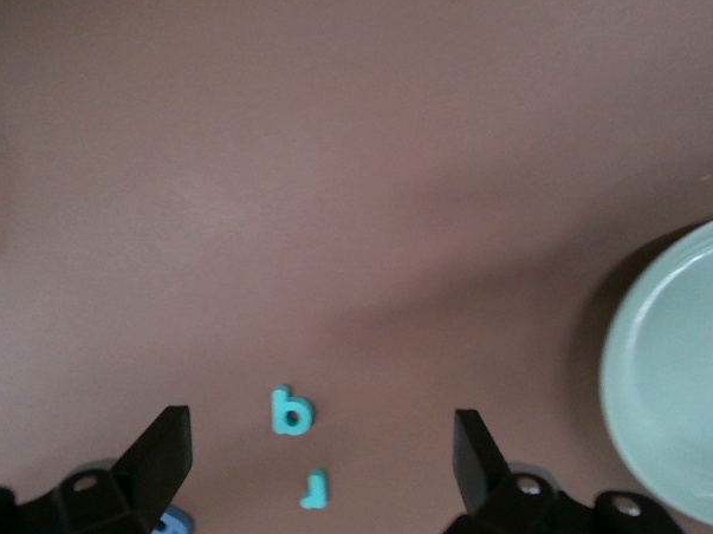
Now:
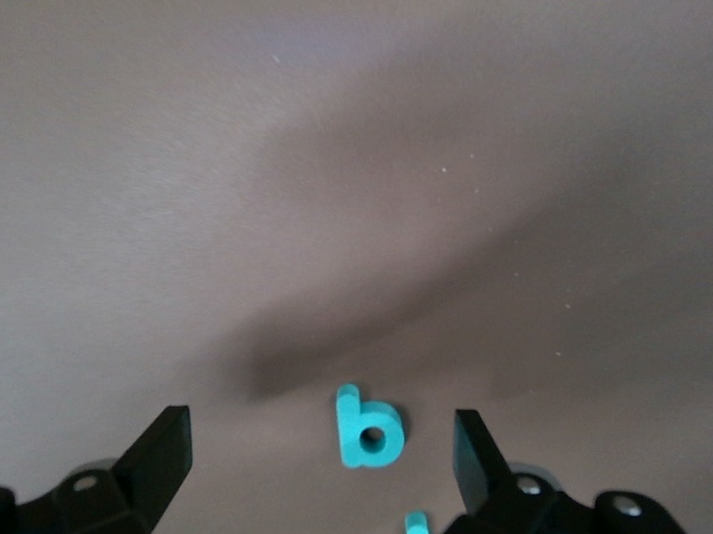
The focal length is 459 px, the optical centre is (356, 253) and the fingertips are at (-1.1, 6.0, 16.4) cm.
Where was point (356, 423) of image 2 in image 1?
[283, 407]
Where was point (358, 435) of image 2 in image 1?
[284, 415]
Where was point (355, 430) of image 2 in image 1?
[282, 412]
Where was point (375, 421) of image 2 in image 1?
[294, 406]
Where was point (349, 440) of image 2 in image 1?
[278, 417]
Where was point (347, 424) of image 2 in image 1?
[278, 407]
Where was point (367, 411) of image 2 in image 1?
[290, 400]
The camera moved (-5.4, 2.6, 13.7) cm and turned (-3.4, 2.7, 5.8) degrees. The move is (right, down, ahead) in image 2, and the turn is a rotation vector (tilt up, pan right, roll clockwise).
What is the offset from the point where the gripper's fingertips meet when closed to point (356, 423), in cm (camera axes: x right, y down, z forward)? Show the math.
Match in image 1: (283, 407)
Lens distortion: small
Without the rotation = (283, 407) rotated by (3.4, -2.7, -5.8) degrees = (277, 386)
Shift in x = 277 - 356 = -79 px
Pixels from centre = 277 - 356 = -79 px
Depth = (focal length · move right - pixels from centre · move ahead) / shift = (459 · (-5.4) - (-79) · 13.7) / (-79) = (-2478.6 - (-1082.3)) / (-79) = -1396.3 / (-79) = 17.7 cm
Right of the camera = (x - centre x) · depth / focal length = (356 - 356) · 17.7 / 459 = 0.0 cm
Down from the camera = (y - centre y) · depth / focal length = (423 - 253) · 17.7 / 459 = 6.6 cm
From the fingertips = (right, down, depth) - fingertips = (0.0, 6.6, 17.7) - (-1.1, 6.0, 16.4) = (1.1, 0.6, 1.3) cm
Between the fingers? maybe
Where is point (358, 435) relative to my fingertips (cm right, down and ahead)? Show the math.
Match in image 1: (284, 415)
Lens distortion: small
Without the rotation = (284, 415) rotated by (3.4, -2.7, -5.8) degrees = (279, 394)
Shift in x = 279 - 358 = -79 px
Pixels from centre = 279 - 356 = -77 px
Depth = (focal length · move right - pixels from centre · move ahead) / shift = (459 · (-5.4) - (-77) · 13.7) / (-79) = (-2478.6 - (-1054.9)) / (-79) = -1423.7 / (-79) = 18.0 cm
Right of the camera = (x - centre x) · depth / focal length = (358 - 356) · 18.0 / 459 = 0.1 cm
Down from the camera = (y - centre y) · depth / focal length = (435 - 253) · 18.0 / 459 = 7.1 cm
From the fingertips = (right, down, depth) - fingertips = (0.1, 7.1, 18.0) - (-1.1, 6.0, 16.4) = (1.2, 1.1, 1.6) cm
Between the fingers? no
